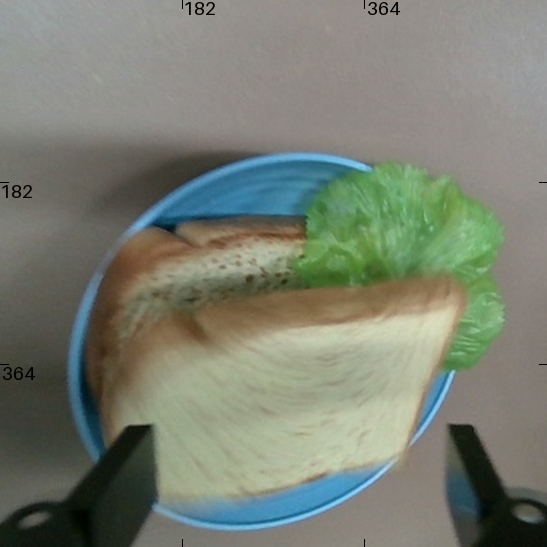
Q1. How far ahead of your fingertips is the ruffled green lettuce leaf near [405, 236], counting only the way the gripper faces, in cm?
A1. 10.7

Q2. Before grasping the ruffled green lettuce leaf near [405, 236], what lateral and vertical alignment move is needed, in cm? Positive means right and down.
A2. (4.2, -4.9)

